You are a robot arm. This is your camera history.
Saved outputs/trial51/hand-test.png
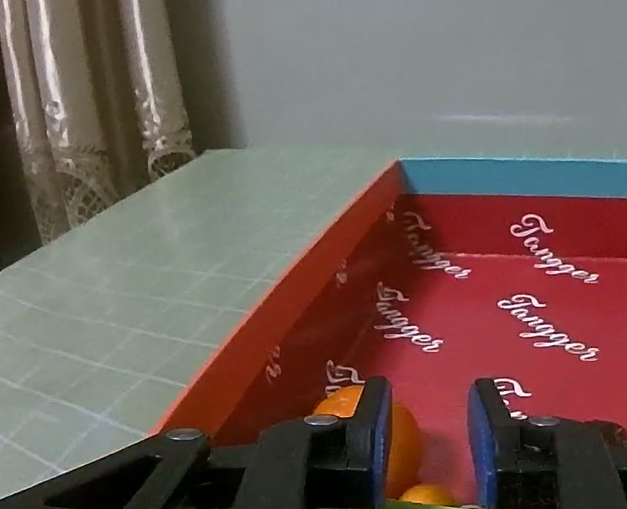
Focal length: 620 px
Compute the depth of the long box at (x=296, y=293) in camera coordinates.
about 23.7 centimetres
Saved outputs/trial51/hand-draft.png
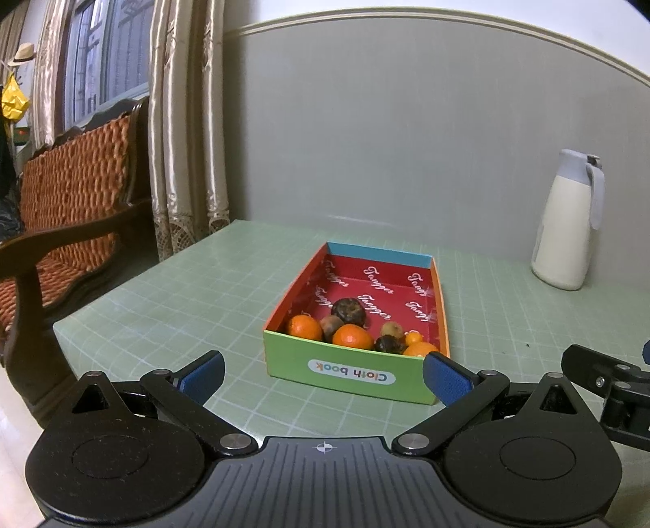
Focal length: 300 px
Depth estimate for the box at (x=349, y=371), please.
about 25.7 centimetres
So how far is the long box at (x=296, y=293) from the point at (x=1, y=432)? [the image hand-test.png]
about 16.2 centimetres
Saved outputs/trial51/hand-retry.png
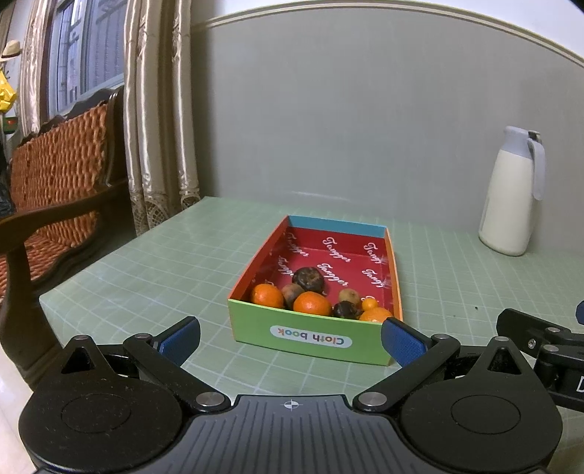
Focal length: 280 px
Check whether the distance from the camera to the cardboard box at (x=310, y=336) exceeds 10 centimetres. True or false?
true
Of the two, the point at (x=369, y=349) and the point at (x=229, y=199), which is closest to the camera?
the point at (x=369, y=349)
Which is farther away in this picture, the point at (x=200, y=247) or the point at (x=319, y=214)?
the point at (x=319, y=214)
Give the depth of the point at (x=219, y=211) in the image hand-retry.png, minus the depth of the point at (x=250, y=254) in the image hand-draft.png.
8.6 centimetres
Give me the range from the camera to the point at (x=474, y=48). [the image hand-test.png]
about 55.4 centimetres
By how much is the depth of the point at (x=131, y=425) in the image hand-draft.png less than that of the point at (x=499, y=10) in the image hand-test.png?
46.9 centimetres
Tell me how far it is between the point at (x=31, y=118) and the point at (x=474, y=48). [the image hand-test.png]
about 49.2 centimetres
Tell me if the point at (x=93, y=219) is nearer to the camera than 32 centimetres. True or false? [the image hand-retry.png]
false
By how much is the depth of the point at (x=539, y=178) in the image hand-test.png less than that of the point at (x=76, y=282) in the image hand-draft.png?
31.2 centimetres
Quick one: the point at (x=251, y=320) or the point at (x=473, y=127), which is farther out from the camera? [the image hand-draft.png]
the point at (x=473, y=127)
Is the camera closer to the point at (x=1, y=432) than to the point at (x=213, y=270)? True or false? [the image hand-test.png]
true
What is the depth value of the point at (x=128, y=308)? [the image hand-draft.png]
about 37.6 centimetres
